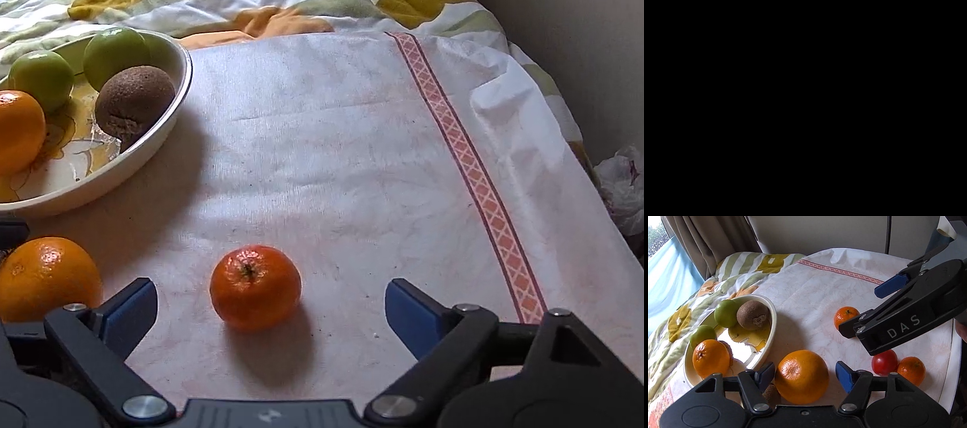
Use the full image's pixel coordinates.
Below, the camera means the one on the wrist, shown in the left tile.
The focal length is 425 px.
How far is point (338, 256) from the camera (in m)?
0.207
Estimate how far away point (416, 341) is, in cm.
10.5
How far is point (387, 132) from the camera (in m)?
0.261
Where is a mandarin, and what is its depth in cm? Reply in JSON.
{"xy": [256, 286], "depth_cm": 16.9}
